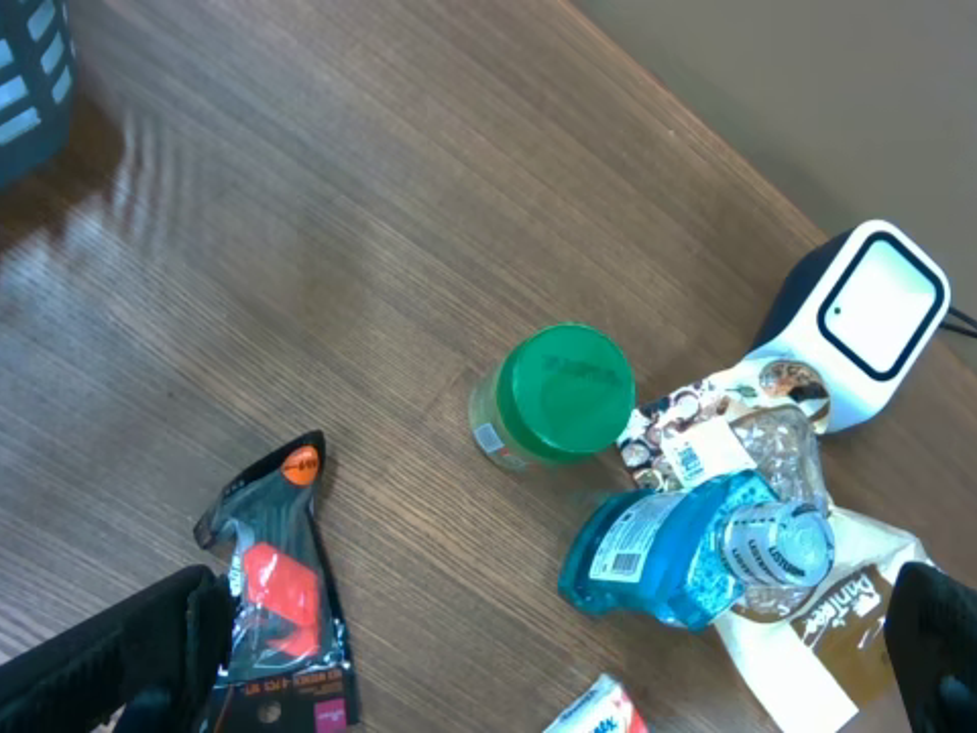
Which vertical edge of the picture, left or right, is furthest from the bottle at (x=668, y=556)? Answer: left
Would you be wrong to say the bottle at (x=668, y=556) is in neither the centre nor the right of the picture? Answer: yes
